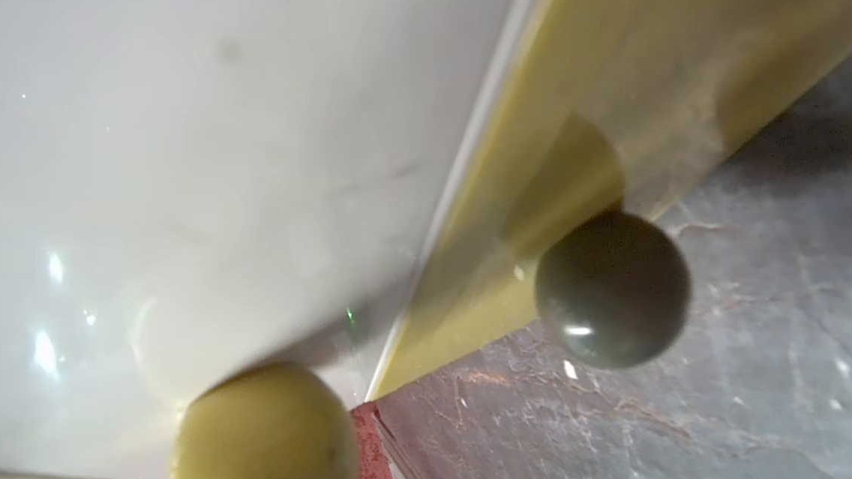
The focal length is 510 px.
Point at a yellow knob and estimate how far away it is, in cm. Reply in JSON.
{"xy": [267, 449], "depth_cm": 7.0}
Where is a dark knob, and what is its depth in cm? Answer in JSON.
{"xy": [612, 277], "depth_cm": 9.1}
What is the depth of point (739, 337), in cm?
11.9
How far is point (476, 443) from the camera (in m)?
0.328
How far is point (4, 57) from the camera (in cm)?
3.1
